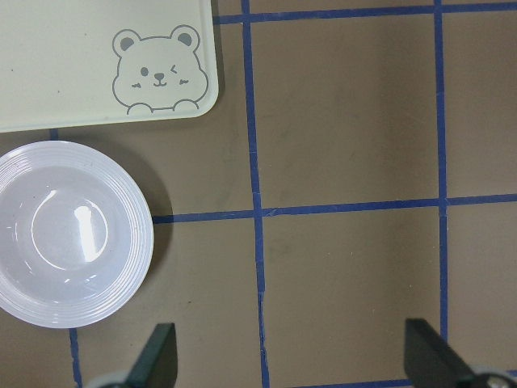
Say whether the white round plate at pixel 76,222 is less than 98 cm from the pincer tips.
yes

